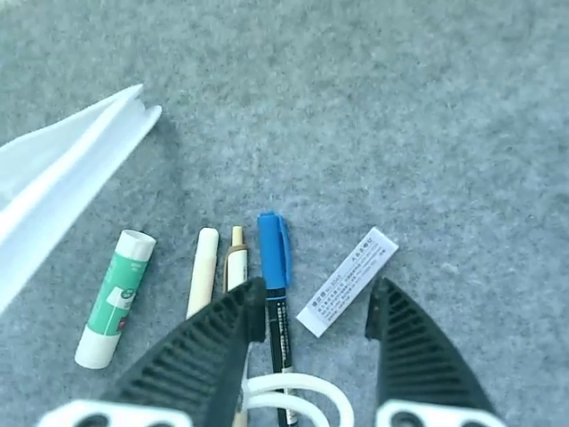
* **the blue pen near (274, 246) z distance from camera:** 8.2 in
* **lens-to-spot at (472, 111) distance:** 7.7 in
* **depth order the green-and-white glue stick near (114, 300) vs the printed label near (347, 280) - farther:** The green-and-white glue stick
* **farther object (the spot at (478, 326) | the cream pen near (203, 281)):** The cream pen near (203, 281)
* **camera-to-beige pen near (236, 263) distance:** 8.5 in
